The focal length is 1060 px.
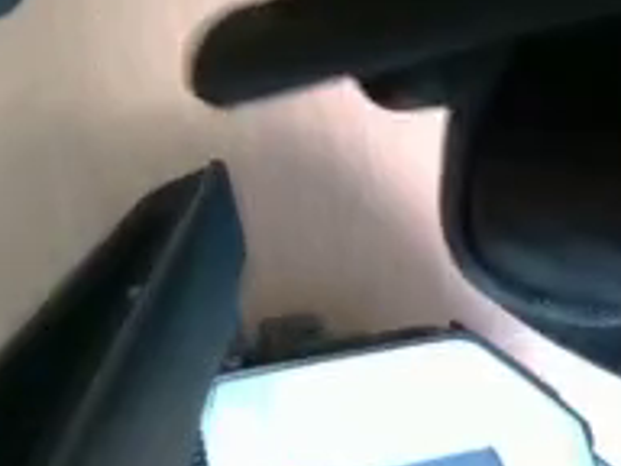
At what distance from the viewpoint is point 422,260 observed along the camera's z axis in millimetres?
1162

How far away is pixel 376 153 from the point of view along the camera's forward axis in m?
1.152

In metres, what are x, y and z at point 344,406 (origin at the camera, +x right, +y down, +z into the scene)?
(0.030, 0.141, 0.873)

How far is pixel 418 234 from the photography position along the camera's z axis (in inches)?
45.64

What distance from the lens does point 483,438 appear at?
2.924 ft

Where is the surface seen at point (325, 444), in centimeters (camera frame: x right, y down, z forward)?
(1.5, 17.2, 87.4)

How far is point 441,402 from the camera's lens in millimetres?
885

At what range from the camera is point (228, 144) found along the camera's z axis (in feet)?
3.681

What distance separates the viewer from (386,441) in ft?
2.891

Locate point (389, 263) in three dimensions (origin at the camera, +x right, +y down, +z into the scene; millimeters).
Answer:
(89, 33, 1156)

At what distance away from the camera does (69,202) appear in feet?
3.598

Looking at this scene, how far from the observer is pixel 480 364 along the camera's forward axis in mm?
882
